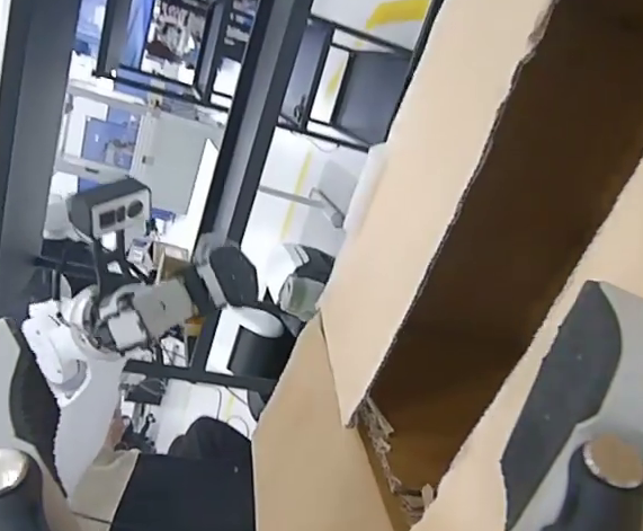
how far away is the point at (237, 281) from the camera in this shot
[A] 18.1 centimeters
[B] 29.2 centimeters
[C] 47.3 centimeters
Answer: C
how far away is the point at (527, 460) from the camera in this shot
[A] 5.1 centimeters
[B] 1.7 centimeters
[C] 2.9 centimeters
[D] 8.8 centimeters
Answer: D
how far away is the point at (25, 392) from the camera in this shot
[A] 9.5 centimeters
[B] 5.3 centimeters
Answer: A
